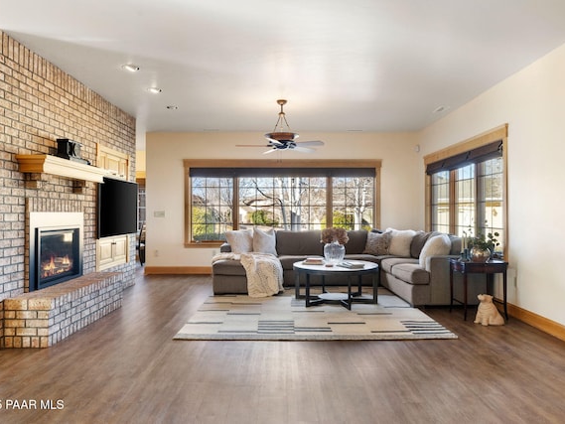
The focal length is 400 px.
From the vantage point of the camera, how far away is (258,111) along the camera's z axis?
20.6 feet

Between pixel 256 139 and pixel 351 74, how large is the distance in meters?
3.60

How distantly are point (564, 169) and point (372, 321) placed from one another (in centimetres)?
235

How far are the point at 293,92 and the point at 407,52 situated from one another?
1.71 meters

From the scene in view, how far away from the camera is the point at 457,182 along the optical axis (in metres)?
6.44

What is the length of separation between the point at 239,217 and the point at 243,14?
522cm

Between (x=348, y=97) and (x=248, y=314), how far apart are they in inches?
123

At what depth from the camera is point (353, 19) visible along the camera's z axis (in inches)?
127

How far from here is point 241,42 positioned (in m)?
3.66

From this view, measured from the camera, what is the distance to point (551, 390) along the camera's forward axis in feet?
8.69

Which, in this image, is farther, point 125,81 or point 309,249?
point 309,249

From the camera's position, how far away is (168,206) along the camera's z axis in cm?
790

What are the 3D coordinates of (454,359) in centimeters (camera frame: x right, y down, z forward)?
(136, 118, 321)

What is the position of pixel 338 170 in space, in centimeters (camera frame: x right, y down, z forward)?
(109, -82, 795)

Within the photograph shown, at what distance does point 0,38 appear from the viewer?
3.54m

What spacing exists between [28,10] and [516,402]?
14.5ft

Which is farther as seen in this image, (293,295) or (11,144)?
(293,295)

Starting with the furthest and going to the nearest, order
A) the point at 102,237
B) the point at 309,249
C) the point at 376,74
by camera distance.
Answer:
the point at 309,249 > the point at 102,237 > the point at 376,74

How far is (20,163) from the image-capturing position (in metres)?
3.76

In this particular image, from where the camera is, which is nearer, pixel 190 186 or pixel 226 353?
pixel 226 353

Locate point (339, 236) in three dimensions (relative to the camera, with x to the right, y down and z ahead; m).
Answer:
(0.77, 0.34, 5.48)

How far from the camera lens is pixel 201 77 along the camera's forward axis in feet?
15.3

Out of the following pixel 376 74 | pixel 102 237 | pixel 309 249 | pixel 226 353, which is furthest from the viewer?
pixel 309 249
